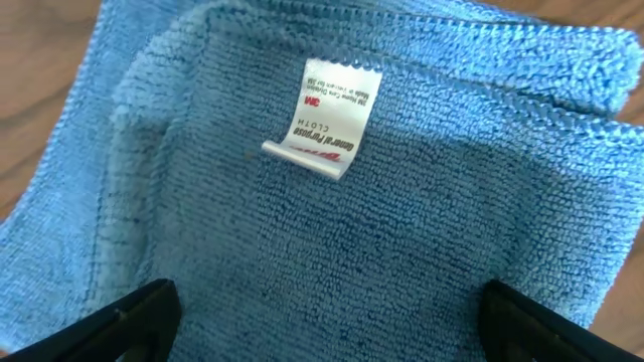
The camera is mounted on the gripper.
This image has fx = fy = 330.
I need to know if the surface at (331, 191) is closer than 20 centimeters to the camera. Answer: Yep.
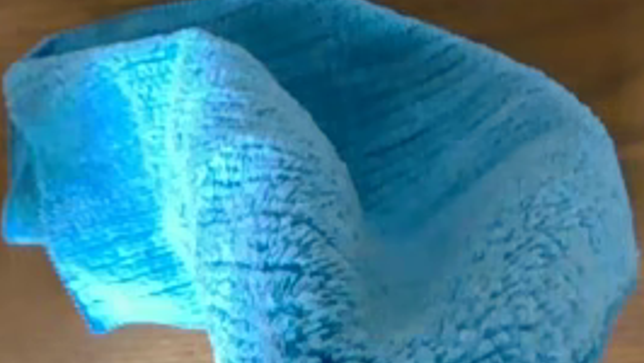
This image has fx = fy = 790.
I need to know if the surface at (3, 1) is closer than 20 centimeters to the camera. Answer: Nope.
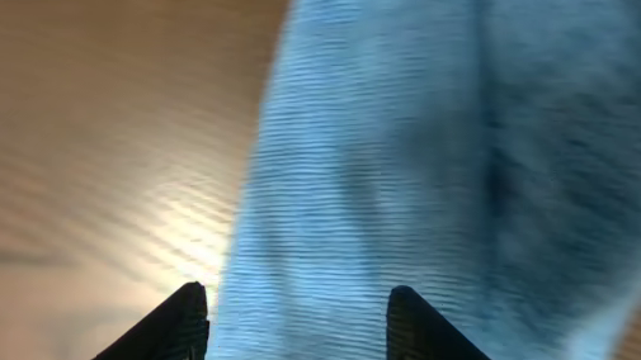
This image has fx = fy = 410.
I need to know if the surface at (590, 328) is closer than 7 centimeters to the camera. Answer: Nope.
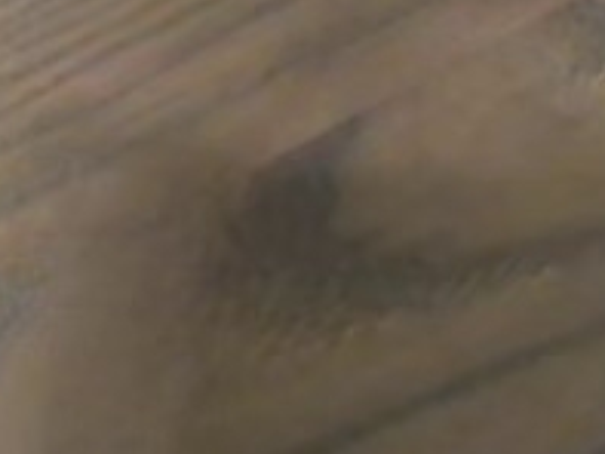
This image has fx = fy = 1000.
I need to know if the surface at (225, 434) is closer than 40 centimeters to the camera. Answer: Yep.
